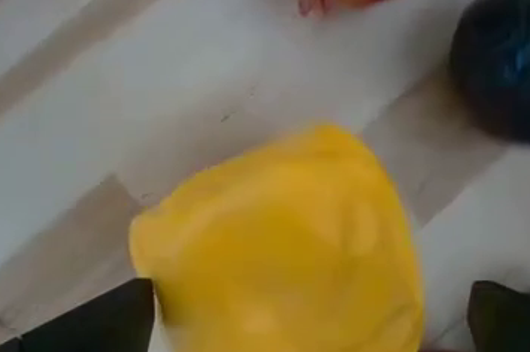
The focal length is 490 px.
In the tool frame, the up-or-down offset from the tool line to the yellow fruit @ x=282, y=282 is 0.5 centimetres up.
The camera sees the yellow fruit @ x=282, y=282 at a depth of 10.7 centimetres.
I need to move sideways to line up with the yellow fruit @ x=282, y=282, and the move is 0.7 centimetres to the left.
